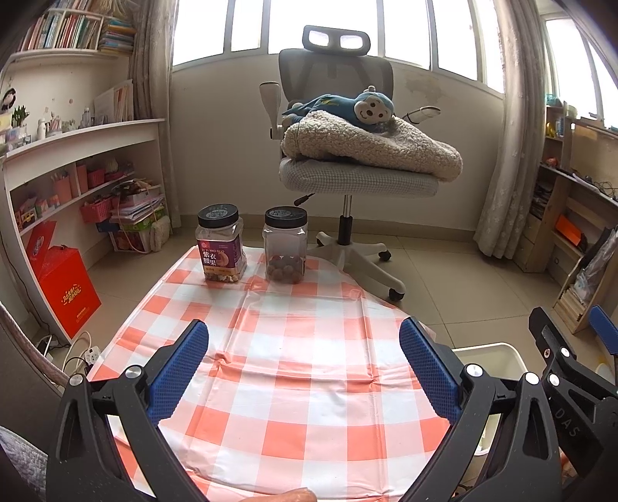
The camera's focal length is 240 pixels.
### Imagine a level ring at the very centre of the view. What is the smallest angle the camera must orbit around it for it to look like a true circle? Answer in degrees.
61

